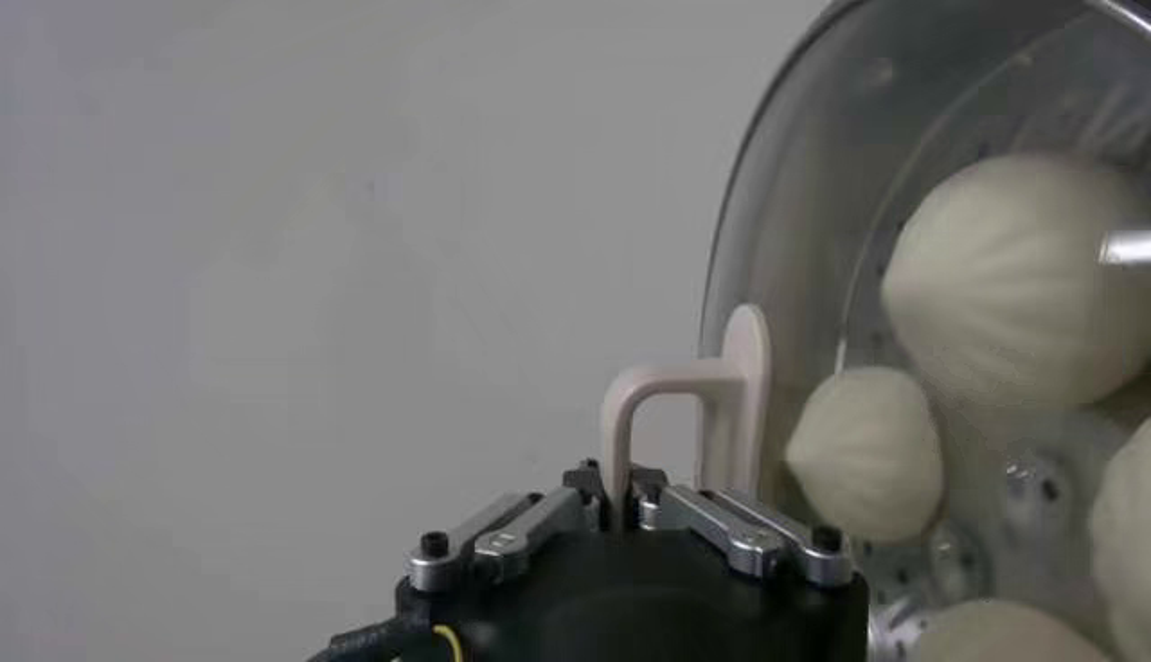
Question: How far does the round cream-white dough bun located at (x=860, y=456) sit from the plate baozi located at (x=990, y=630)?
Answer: Roughly 8 cm

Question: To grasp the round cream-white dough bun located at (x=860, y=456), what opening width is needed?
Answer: Roughly 6 cm

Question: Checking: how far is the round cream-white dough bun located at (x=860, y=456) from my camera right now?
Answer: Roughly 24 cm

